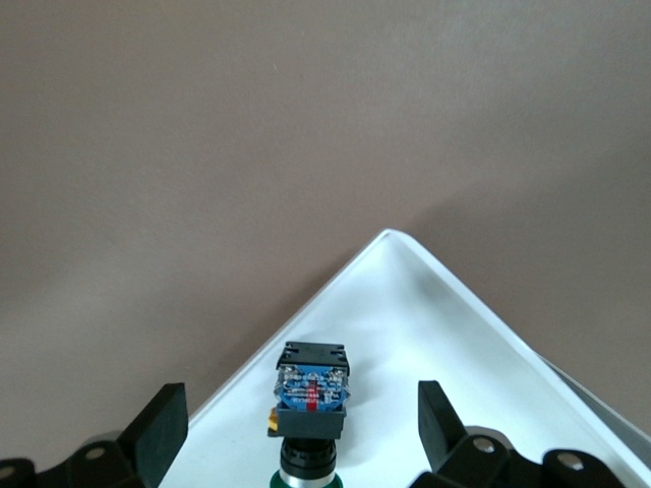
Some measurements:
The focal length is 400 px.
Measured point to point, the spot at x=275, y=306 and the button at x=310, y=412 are 11.2 cm apart.
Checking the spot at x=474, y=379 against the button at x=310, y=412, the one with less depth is the button at x=310, y=412.
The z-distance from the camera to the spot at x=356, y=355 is 24.9 cm.
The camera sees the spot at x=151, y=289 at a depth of 28.8 cm.
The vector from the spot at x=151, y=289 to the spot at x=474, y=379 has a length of 23.1 cm.
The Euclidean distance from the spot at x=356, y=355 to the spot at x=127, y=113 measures 22.5 cm.
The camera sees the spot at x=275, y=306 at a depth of 29.1 cm.
